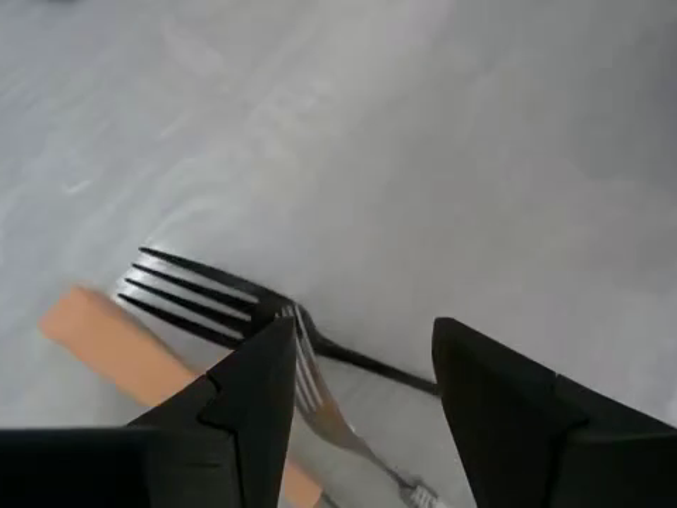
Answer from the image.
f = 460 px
How much approach distance remains between the fingertips and the dark tines near (199, 299)? Tell me briefly. Answer: Roughly 8.0 cm.
sideways offset the dark tines near (199, 299) vs gripper
Answer in a sentence. Answer: It comes to 6.3 cm left.
